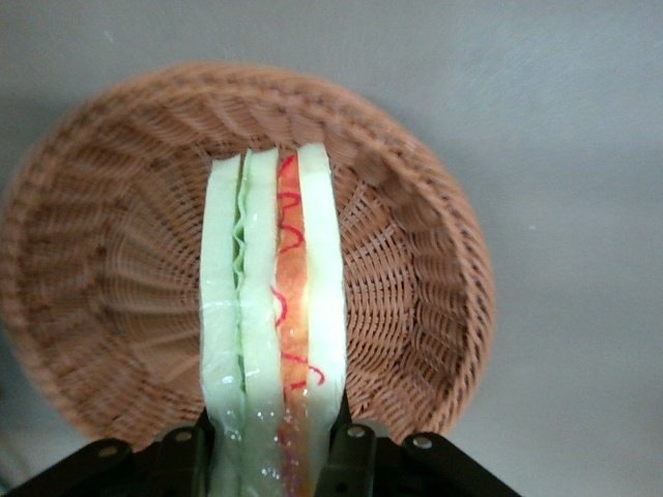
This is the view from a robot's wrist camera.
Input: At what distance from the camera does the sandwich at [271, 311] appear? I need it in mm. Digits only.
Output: 121
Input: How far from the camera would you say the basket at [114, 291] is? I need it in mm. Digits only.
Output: 275
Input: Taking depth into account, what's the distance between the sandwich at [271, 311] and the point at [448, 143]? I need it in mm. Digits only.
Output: 176
